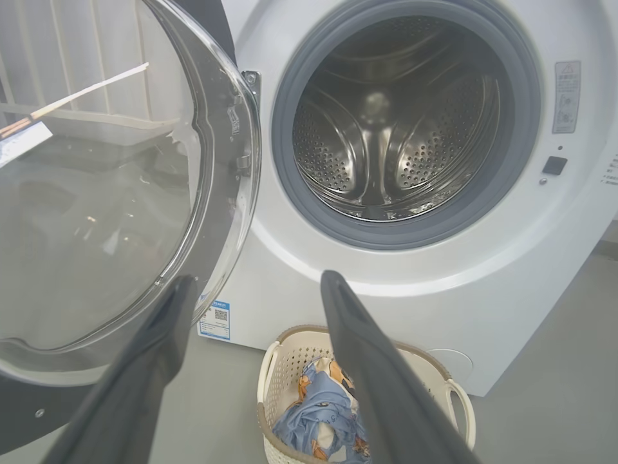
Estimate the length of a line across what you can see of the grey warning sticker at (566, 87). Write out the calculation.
Real size ~ 8.0 cm
Endpoints: (565, 133), (568, 61)
Apparent size = sqrt((568 - 565)**2 + (133 - 61)**2) = 72 px
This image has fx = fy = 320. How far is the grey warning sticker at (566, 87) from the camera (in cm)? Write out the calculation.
Depth = focal length * real size / apparent size = 320 * 8.0 / 72 = 35.6 cm
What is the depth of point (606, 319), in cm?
80.4
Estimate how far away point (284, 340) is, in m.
0.54
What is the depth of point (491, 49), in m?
0.34
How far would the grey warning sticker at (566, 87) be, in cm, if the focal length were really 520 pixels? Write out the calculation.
Depth = focal length * real size / apparent size = 520 * 8.0 / 72 = 57.8 cm
